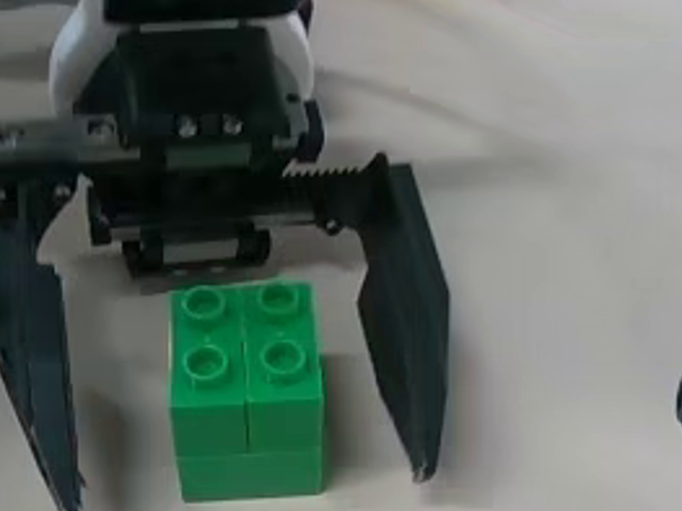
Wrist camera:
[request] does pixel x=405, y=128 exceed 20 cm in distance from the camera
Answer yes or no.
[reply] Yes.
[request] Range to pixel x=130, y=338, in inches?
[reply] 9.7 in.
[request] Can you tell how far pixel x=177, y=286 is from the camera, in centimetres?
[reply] 25.9 cm.
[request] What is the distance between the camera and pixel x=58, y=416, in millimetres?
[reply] 200 mm.
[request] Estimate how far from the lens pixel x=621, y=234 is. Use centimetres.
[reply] 27.6 cm.
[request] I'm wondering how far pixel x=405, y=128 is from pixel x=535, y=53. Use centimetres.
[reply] 5.6 cm.
